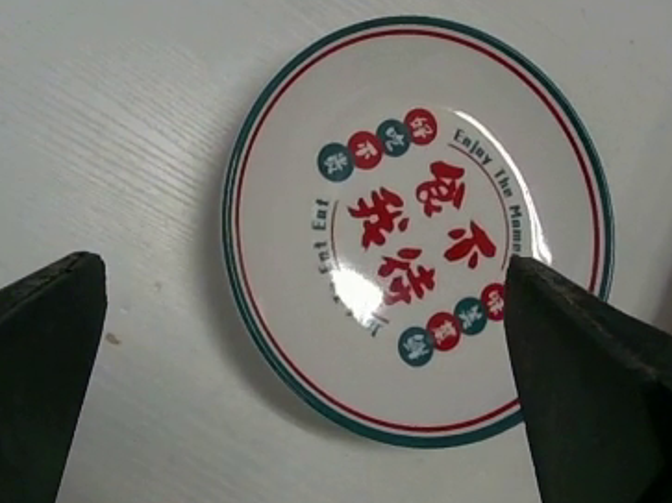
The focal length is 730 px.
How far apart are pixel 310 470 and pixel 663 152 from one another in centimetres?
27.3

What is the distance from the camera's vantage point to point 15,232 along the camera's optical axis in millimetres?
310

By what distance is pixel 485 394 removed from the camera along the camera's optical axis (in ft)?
1.148

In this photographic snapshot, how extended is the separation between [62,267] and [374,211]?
22.5 centimetres

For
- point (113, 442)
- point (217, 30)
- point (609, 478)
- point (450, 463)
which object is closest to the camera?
point (609, 478)

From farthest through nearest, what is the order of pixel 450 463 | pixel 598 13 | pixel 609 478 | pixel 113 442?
pixel 598 13 → pixel 450 463 → pixel 113 442 → pixel 609 478

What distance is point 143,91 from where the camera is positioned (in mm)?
331

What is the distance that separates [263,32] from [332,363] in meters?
0.163

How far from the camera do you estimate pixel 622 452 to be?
0.298 ft

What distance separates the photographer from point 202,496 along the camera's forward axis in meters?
0.330

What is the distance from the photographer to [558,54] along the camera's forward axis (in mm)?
408

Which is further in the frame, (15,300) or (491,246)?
(491,246)

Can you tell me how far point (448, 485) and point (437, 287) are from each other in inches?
3.89

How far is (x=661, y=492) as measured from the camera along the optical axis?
0.081 m

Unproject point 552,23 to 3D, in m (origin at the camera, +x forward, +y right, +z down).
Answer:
(0.408, 0.124, -0.131)

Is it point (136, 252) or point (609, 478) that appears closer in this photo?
point (609, 478)

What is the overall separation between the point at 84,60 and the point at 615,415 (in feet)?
0.968

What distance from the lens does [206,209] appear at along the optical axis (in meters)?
0.338

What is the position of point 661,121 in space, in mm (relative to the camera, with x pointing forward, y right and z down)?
(429, 194, -78)

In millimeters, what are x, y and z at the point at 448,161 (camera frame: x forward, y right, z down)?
(360, 56, -45)

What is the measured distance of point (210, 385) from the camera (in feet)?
1.093

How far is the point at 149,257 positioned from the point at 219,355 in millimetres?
55

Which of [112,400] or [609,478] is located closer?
[609,478]
